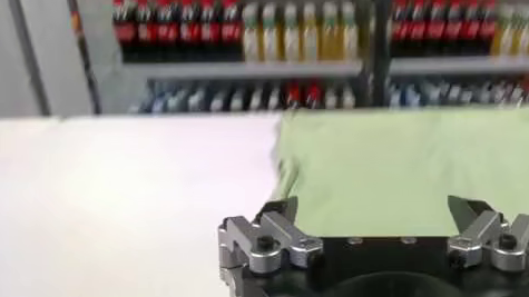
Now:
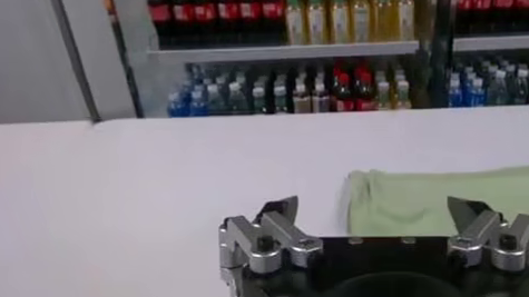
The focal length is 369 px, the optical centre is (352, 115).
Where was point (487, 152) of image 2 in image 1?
[380, 139]
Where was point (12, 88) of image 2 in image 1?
out of view
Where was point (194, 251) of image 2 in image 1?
[145, 199]
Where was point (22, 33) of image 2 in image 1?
out of view
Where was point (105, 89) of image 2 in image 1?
[63, 104]
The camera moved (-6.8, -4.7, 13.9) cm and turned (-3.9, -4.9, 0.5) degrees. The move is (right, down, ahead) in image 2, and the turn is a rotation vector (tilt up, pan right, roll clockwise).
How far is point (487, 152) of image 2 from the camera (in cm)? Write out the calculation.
Same point in image 1: (380, 139)
Lens distortion: small
Corrected for the turn = (380, 139) rotated by (3.9, 4.9, -0.5) degrees = (412, 114)
Disparity in x = 412 - 487 = -75 px
Pixels from centre = 412 - 352 = 60 px
Depth = (focal length · move right - pixels from centre · move ahead) / disparity = (369 · (-6.8) - 60 · 13.9) / (-75) = (-2509.2 - 834) / (-75) = -3343.2 / (-75) = 44.6 cm
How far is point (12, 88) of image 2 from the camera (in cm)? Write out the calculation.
Same point in image 1: out of view, so can't triangulate
Estimated depth ≈ 184.6 cm
